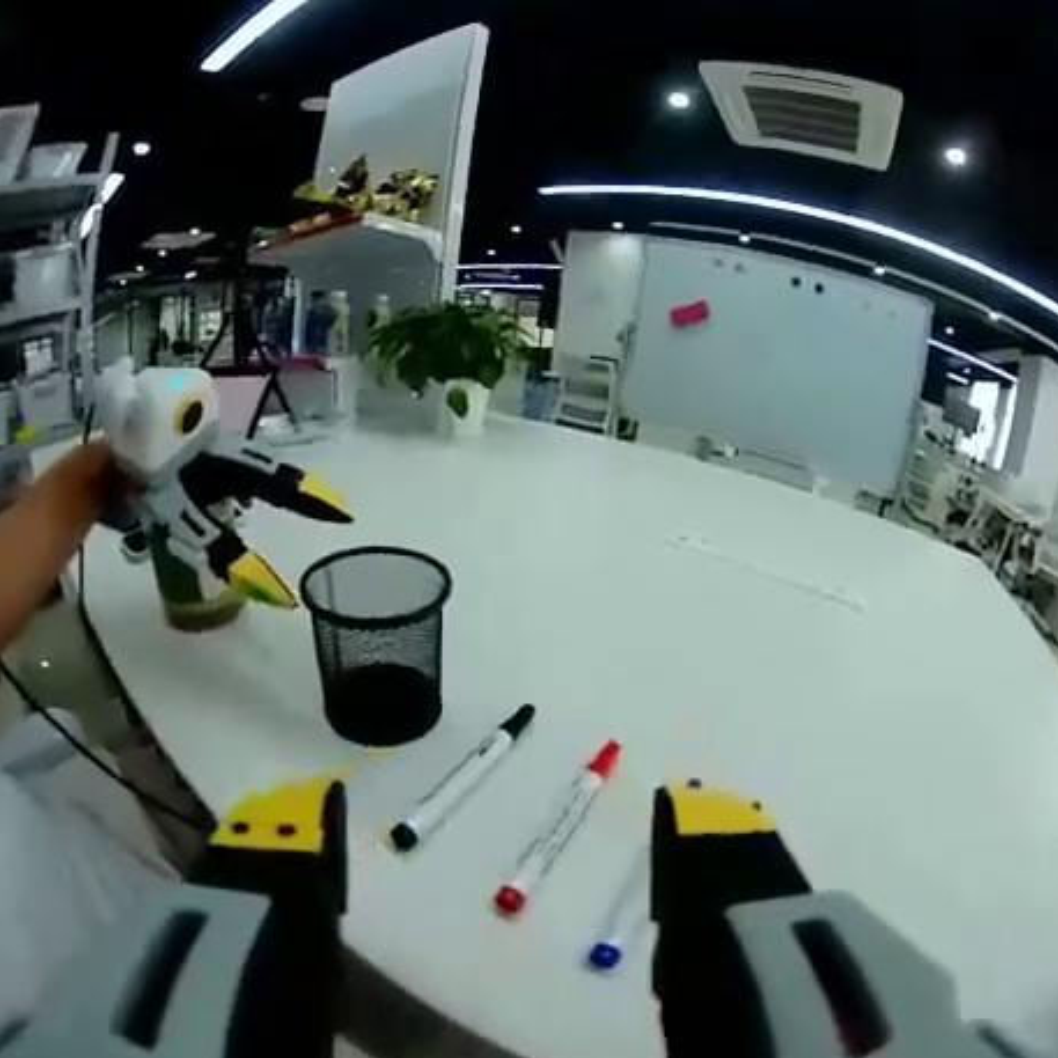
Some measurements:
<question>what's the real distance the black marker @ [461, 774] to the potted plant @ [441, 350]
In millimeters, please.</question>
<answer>912 millimeters.</answer>
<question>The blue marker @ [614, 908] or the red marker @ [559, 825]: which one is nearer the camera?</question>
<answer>The blue marker.</answer>
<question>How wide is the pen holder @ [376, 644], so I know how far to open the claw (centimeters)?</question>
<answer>7.1 centimeters.</answer>
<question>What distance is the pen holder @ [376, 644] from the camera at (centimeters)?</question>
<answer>24.3 centimeters.</answer>
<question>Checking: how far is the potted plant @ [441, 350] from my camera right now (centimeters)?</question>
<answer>96.6 centimeters.</answer>
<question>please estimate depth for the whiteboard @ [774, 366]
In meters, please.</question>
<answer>1.147 meters.</answer>
